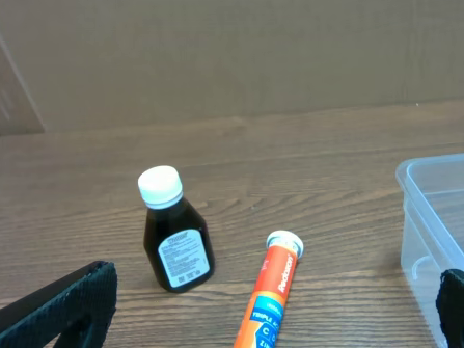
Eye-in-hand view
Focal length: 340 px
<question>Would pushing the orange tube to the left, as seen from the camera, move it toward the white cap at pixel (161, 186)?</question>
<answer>yes</answer>
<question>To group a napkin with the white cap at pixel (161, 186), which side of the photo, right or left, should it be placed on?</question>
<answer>left</answer>
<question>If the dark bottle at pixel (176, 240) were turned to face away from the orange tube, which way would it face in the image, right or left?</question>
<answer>left</answer>
